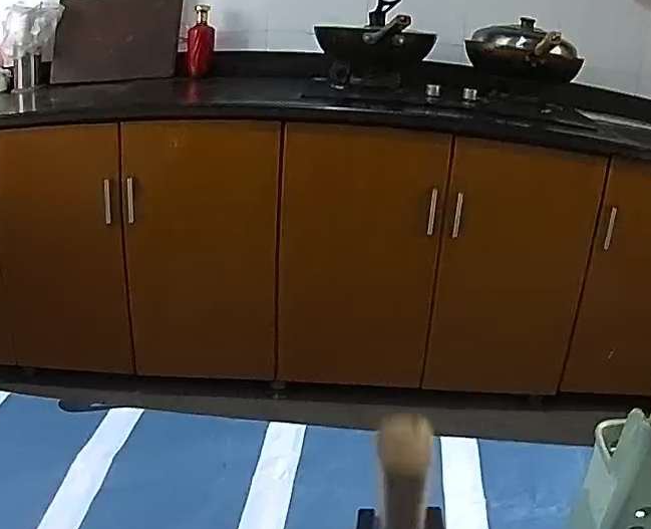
| camera range to the surface at (372, 316) | 151 cm |
| distance between the surface at (422, 334) and the surface at (574, 473) | 111 cm |
| depth at the surface at (311, 34) | 181 cm |
| viewer distance to the surface at (474, 136) | 134 cm |
| depth order the surface at (574, 473) vs the surface at (605, 356) - farther | The surface at (605, 356) |
| distance between the surface at (311, 34) and the surface at (372, 316) | 90 cm |
| estimated depth of the surface at (422, 334) | 153 cm |
